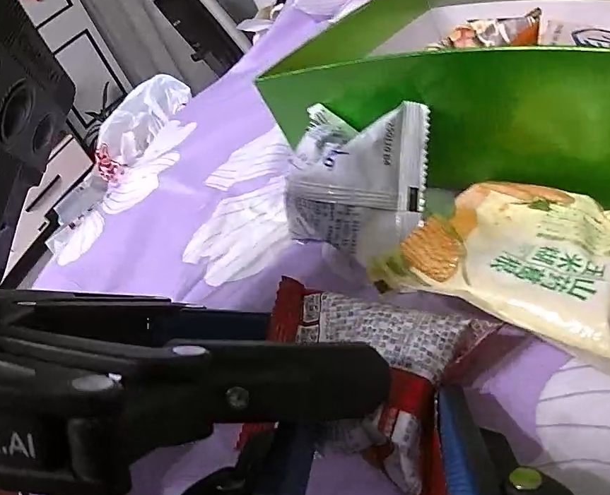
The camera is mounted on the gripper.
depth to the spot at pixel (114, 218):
14.4 inches
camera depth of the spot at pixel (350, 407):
3.7 inches
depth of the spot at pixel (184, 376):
3.0 inches
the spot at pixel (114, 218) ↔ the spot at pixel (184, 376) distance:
13.1 inches
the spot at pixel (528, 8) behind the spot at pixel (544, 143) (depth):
4.7 inches
